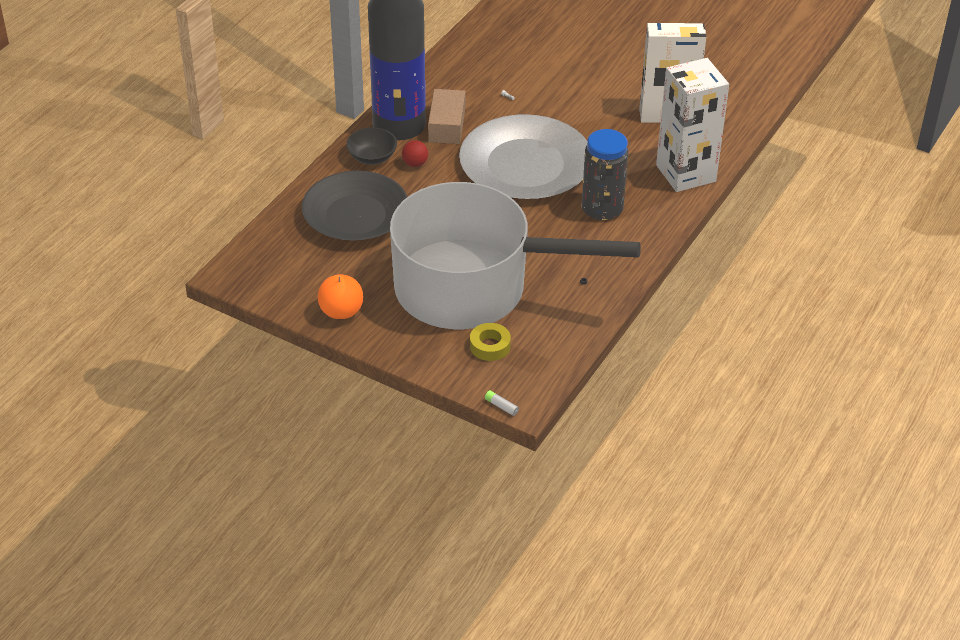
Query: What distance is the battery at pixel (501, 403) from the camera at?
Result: 243 cm
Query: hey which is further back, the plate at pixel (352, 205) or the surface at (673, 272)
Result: The surface at (673, 272)
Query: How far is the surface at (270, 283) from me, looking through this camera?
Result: 261 cm
